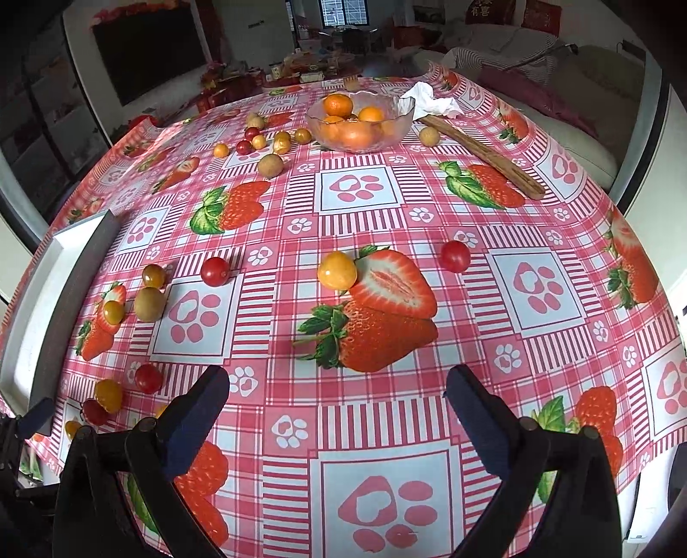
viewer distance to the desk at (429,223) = 19.2 centimetres
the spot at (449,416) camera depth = 11.7 centimetres
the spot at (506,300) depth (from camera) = 14.9 centimetres
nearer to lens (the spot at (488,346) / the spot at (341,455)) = The spot at (341,455)
